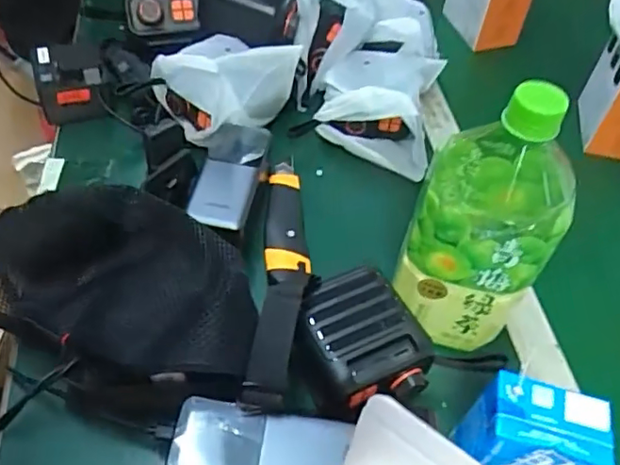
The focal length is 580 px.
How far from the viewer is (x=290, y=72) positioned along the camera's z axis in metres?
0.57

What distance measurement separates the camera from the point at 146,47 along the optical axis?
613mm

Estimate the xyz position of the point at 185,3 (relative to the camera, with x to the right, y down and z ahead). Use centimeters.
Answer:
(-13.1, -23.8, 60.8)

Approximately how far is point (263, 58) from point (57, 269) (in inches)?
10.66

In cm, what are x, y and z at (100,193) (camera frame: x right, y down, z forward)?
(-16.9, -3.1, 46.2)

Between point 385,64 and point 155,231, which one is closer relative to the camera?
point 155,231

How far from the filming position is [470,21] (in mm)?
718

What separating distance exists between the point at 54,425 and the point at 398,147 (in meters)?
0.41

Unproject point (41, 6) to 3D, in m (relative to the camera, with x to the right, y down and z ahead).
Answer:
(-0.451, -0.380, 0.970)

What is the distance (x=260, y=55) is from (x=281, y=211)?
0.497 ft

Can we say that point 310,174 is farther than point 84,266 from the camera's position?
Yes

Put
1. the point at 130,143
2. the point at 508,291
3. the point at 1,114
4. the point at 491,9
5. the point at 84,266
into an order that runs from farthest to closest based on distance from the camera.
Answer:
the point at 1,114 → the point at 491,9 → the point at 130,143 → the point at 84,266 → the point at 508,291

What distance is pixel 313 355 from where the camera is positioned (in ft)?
1.37

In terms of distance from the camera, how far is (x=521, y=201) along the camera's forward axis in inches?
16.82

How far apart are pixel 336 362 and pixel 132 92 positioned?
349 millimetres

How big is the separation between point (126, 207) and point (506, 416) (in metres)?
0.32

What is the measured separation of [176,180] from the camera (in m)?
0.50

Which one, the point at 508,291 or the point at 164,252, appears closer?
the point at 508,291

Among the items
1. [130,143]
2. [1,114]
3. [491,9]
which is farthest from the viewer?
[1,114]

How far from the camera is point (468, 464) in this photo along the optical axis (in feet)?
0.74

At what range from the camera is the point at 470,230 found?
363mm

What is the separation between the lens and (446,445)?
0.23m

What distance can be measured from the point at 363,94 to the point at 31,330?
35.0 centimetres
